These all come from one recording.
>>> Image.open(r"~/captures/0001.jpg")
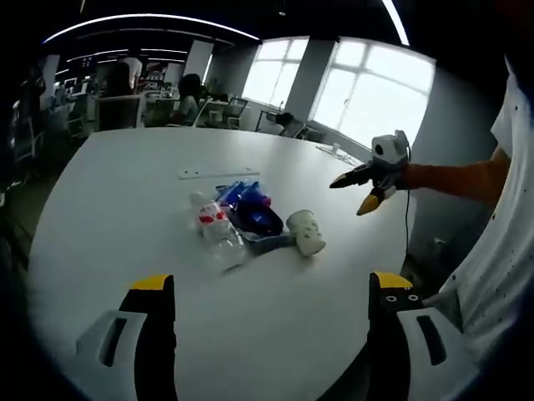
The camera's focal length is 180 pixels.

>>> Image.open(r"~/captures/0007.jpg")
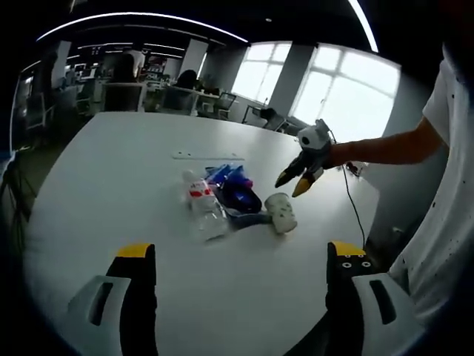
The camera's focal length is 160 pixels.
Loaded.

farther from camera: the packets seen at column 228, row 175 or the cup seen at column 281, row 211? the packets
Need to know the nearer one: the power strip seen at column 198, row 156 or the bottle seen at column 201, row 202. the bottle
